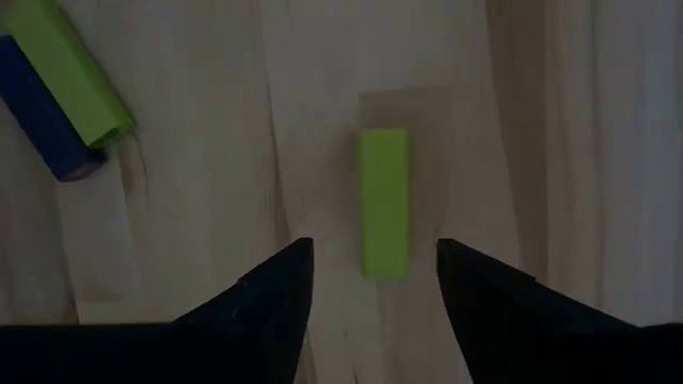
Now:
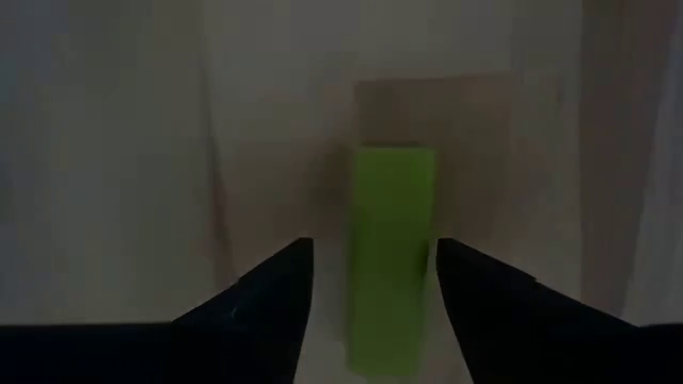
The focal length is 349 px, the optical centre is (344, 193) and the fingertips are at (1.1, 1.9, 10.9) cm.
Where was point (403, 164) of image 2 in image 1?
[388, 142]
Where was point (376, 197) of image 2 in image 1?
[372, 165]
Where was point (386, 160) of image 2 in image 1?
[377, 140]
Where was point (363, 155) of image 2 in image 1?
[364, 136]
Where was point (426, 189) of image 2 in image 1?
[402, 157]
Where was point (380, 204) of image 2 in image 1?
[375, 169]
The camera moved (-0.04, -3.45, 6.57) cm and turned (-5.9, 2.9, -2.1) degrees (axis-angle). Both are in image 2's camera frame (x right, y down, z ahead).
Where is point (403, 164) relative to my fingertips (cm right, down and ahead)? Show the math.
Same point in image 1: (388, 142)
Lens distortion: small
Corrected for the turn = (388, 142) rotated by (5.9, -2.9, 2.1) degrees = (373, 106)
Shift in y = 106 - 164 = -58 px
Pixels from centre = 106 - 193 = -87 px
Depth = (focal length * move down - pixels from centre * move ahead) / shift = (349 * (-3.45) - (-87) * 6.57) / (-58) = (-1204.05 - (-571.59)) / (-58) = -632.46 / (-58) = 10.9 cm
Right of the camera = (x - centre x) * depth / focal length = (403 - 344) * 10.9 / 349 = 1.8 cm
Down from the camera = (y - centre y) * depth / focal length = (164 - 193) * 10.9 / 349 = -0.9 cm
Offset = (right, down, depth) - fingertips = (1.8, -0.9, 10.9) - (1.1, 1.9, 10.9) = (0.7, -2.8, 0.0) cm
Between the fingers? no
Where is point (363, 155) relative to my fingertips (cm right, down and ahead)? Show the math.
Same point in image 1: (364, 136)
Lens distortion: small
Corrected for the turn = (364, 136) rotated by (5.9, -2.9, 2.1) degrees = (349, 99)
Shift in y = 99 - 155 = -56 px
Pixels from centre = 99 - 193 = -94 px
Depth = (focal length * move down - pixels from centre * move ahead) / shift = (349 * (-3.45) - (-94) * 6.57) / (-56) = (-1204.05 - (-617.58)) / (-56) = -586.47 / (-56) = 10.5 cm
Right of the camera = (x - centre x) * depth / focal length = (363 - 344) * 10.5 / 349 = 0.6 cm
Down from the camera = (y - centre y) * depth / focal length = (155 - 193) * 10.5 / 349 = -1.1 cm
Offset = (right, down, depth) - fingertips = (0.6, -1.1, 10.5) - (1.1, 1.9, 10.9) = (-0.5, -3.0, -0.4) cm
Between the fingers? no
